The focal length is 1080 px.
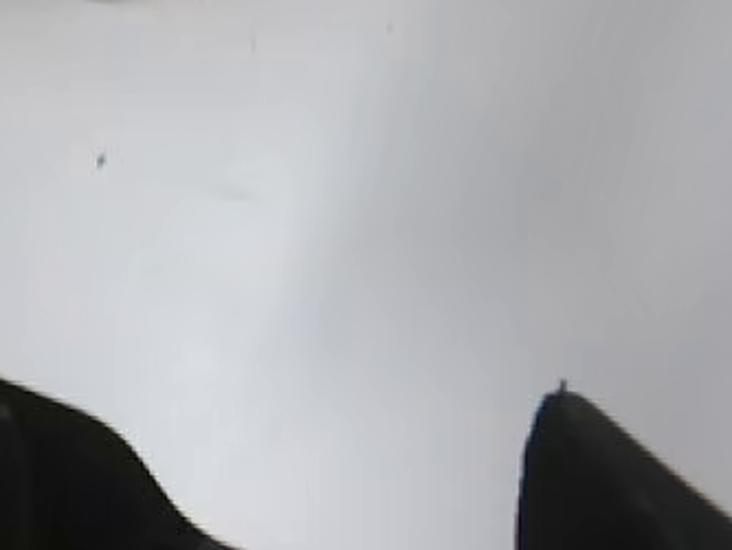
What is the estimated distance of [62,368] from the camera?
0.356 metres

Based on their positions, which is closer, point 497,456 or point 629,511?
point 629,511

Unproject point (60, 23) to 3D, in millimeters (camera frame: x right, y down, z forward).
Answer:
(-101, -83, 351)

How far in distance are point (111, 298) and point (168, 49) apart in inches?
3.33

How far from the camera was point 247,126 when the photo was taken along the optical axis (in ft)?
1.152

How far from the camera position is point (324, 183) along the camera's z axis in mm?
351

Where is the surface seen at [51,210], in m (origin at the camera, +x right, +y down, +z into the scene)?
(-0.105, -0.022, 0.354)

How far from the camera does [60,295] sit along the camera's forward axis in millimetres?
355

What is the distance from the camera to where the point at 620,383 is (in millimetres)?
351

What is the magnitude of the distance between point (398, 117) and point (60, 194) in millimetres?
115

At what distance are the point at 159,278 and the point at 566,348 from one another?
0.134 metres

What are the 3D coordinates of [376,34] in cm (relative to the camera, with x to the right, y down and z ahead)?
(0.3, -7.8, 34.9)

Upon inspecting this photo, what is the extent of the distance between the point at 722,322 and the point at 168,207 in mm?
180

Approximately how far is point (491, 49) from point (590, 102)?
0.035m

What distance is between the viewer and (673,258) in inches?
13.73

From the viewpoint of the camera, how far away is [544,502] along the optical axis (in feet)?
0.369

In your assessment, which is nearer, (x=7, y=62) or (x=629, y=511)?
(x=629, y=511)

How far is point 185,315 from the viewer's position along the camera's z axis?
1.162ft

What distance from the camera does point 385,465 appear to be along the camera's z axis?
354 mm

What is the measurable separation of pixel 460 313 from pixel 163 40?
13.2 centimetres
